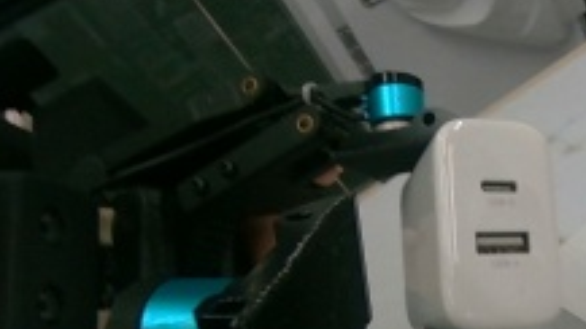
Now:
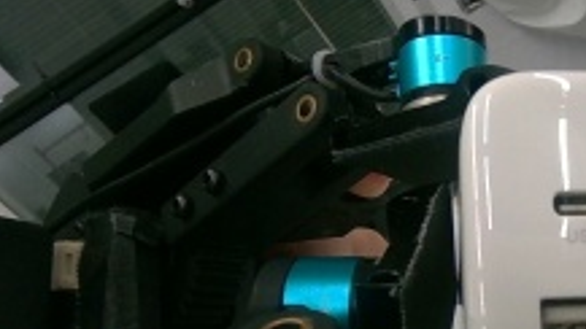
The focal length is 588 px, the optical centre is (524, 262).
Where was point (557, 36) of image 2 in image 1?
[459, 34]
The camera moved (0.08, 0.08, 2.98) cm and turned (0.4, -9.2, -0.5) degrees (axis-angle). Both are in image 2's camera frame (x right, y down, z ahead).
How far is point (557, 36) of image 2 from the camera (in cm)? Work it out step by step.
Same point in image 1: (459, 34)
Lens distortion: small
With the camera's turn undone = (459, 34) rotated by (-0.4, 9.2, 0.5) degrees = (556, 40)
Shift in y = 40 - 36 = 4 px, too small to triangulate
Depth ≈ 162.6 cm
